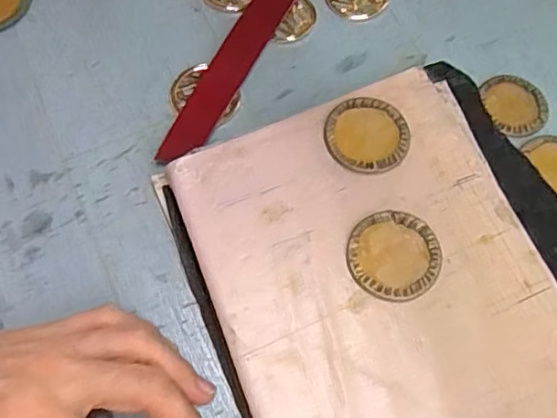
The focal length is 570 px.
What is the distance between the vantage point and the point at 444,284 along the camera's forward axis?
11.49 inches

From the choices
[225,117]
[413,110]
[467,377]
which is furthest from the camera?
[225,117]

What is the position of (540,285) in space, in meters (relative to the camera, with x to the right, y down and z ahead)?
(0.135, 0.039, 0.294)

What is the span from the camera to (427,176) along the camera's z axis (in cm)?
31.3

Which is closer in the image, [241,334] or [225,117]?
[241,334]

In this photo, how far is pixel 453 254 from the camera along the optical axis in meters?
0.297

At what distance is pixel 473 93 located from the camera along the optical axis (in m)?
0.339

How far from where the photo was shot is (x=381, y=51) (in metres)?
0.395

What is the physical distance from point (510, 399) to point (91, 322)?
21.0 centimetres

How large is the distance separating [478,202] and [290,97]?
0.141 m

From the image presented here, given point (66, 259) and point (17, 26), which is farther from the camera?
point (17, 26)

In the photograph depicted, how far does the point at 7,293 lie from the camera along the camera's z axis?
324mm

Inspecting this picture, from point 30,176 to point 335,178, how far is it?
0.189 metres

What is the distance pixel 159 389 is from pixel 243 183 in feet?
0.369

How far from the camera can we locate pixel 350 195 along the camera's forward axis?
308mm

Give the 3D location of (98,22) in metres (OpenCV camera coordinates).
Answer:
(-0.128, -0.132, 0.393)

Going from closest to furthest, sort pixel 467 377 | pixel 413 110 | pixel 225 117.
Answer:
pixel 467 377, pixel 413 110, pixel 225 117

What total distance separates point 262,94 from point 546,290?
207 mm

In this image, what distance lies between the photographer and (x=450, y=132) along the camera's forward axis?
1.067 ft

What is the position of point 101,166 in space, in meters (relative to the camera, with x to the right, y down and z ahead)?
(-0.111, -0.027, 0.353)

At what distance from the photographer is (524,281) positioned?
0.968 feet

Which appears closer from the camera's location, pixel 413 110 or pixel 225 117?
pixel 413 110

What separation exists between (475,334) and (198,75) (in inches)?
9.22
